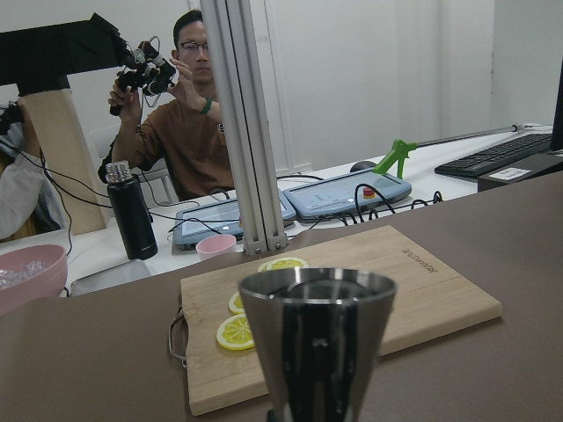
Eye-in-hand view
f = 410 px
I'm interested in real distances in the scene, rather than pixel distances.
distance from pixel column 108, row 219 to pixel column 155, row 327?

roughly 821 millimetres

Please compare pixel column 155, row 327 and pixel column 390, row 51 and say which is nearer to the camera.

pixel column 155, row 327

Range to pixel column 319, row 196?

roughly 1081 millimetres

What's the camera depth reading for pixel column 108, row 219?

roughly 1236 millimetres

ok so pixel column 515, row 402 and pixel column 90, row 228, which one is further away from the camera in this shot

pixel column 90, row 228

